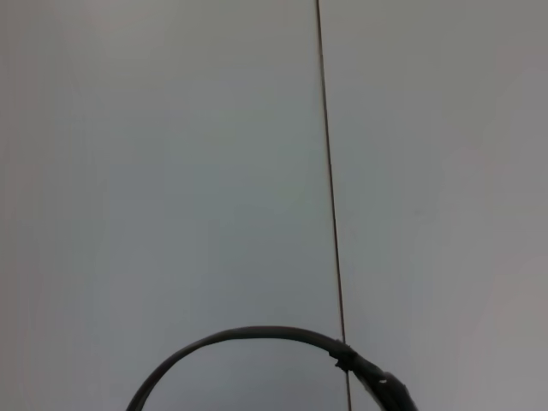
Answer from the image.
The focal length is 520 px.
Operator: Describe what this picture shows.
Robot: A plain pale grey surface split by a thin dark seam, with a dark, curved, cable-like object arching across the bottom.
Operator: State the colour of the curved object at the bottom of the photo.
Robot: The curved object is black.
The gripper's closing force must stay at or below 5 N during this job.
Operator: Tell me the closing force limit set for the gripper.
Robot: The closing force limit is 5 N.
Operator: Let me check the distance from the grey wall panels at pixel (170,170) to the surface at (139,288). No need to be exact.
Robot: ~12 cm
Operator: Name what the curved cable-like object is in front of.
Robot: A plain, pale panelled surface
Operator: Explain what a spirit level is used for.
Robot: A spirit level is used to check whether a surface is perfectly horizontal or vertical.
